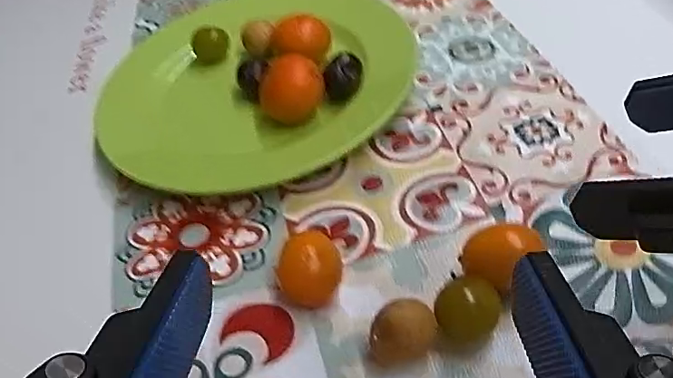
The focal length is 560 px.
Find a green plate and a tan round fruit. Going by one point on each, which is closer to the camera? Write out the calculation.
Green plate: pixel (173, 120), depth ≈ 35.3 cm
Tan round fruit: pixel (404, 329), depth ≈ 20.6 cm
Comparison: 20.6 < 35.3
Closer to the camera: tan round fruit
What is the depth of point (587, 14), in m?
0.401
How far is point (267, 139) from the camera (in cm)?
32.8
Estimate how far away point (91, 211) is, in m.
0.306
